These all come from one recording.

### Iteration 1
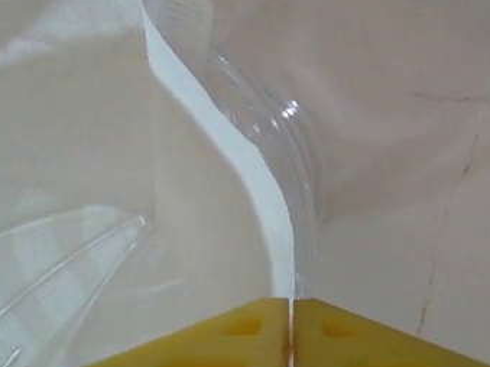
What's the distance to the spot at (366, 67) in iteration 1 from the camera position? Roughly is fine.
0.27 meters.


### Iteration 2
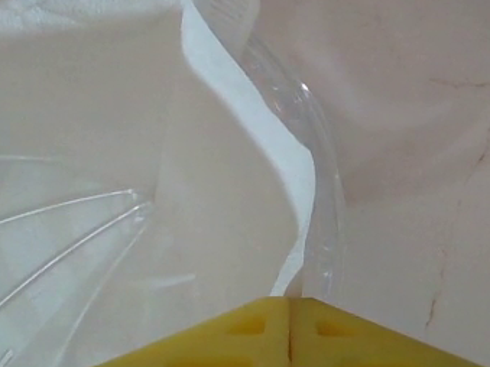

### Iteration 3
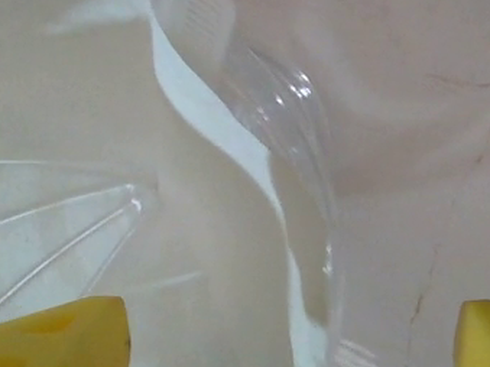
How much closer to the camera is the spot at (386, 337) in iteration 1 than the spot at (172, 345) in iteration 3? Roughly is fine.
0.22 meters.

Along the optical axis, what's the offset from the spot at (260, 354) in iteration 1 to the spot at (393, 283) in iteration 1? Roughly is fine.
0.21 meters.

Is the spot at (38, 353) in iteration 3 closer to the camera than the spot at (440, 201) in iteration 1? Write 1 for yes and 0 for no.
1

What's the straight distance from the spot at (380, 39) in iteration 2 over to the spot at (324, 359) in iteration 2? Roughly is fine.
0.22 meters.

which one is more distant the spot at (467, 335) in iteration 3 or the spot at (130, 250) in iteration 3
The spot at (130, 250) in iteration 3.

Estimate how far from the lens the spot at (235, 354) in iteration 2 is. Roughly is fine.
0.07 meters.

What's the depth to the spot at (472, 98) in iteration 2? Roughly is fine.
0.26 meters.

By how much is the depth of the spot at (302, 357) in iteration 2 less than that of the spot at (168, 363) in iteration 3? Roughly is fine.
0.23 meters.

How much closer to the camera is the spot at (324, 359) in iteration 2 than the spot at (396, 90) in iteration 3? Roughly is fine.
0.18 meters.

